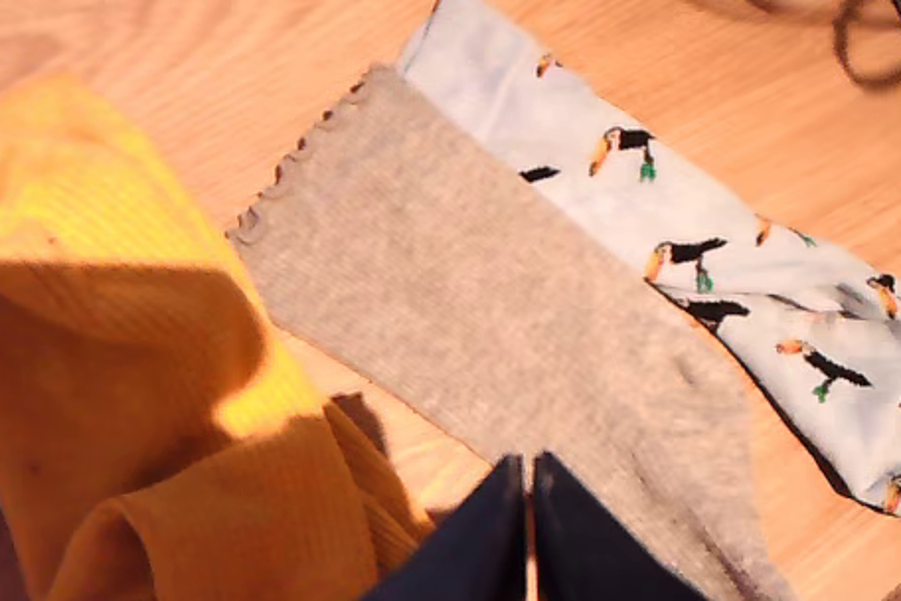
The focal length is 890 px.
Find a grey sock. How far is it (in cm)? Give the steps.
Location: (485, 339)
Edge pixels: (286, 154), (782, 575)
Apparent size = sqrt((782 - 286)**2 + (575 - 154)**2) = 651 px
Real size ~ 20.5 cm
Depth = focal length * real size / apparent size = 890 * 20.5 / 651 = 28.0 cm
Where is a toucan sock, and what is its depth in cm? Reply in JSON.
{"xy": [781, 317], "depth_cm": 30.9}
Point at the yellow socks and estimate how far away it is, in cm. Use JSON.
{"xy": [111, 376], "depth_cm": 22.1}
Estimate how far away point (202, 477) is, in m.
0.21
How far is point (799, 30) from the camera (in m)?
0.37
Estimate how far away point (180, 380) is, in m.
0.23
